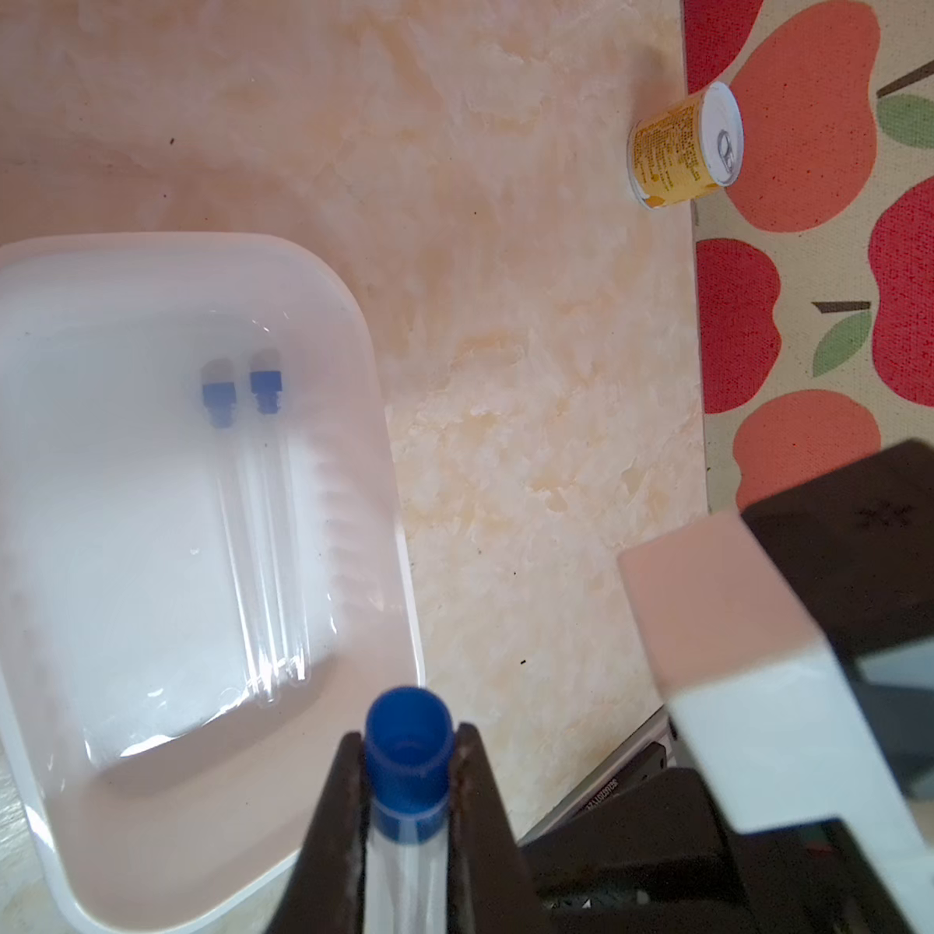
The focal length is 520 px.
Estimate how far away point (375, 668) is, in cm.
28.6
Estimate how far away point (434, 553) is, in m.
0.352
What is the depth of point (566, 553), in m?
0.434
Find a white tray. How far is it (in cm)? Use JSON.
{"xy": [67, 338], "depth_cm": 22.4}
